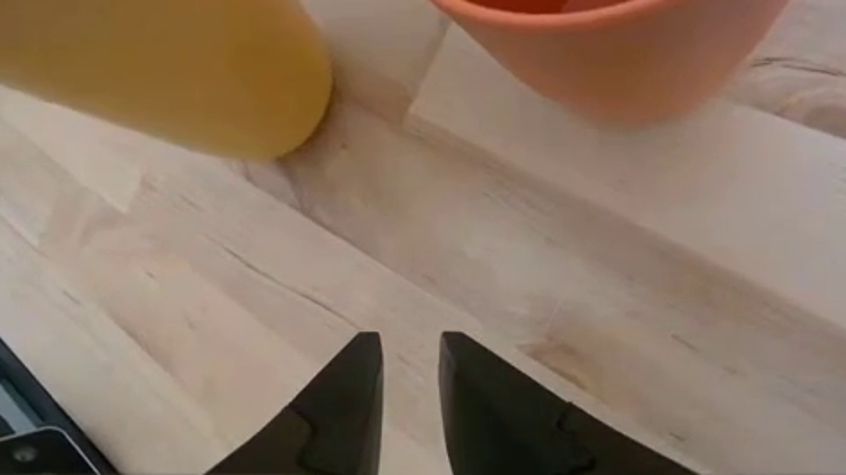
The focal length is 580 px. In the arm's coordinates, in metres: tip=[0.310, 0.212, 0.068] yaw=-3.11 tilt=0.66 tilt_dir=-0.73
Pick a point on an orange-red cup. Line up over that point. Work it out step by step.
Orange-red cup: pixel (621, 15)
Spot straight below the gripper: (525, 330)
Gap right in the picture ≈ 0.039 m
Gap up in the picture ≈ 0.049 m
Picture right, in the arm's axes = (cos(yaw), sin(yaw)) = (cos(-3.11), sin(-3.11)) = (-1.000, -0.032)
Picture up, in the arm's axes = (-sin(yaw), cos(yaw)) = (0.032, -1.000)
Move = gap right × picture right + gap up × picture up = 0.039 × (-1.000, -0.032) + 0.049 × (0.032, -1.000) = (-0.037, -0.050) m
Goal = tip + move = (0.310, 0.212) + (-0.037, -0.050) = (0.273, 0.162) m
Length of the move = √((-0.037)² + (-0.050)²) = 0.062 m
Lined up before moving (within 0.02 m)? 0.062 ≥ 0.02, so no
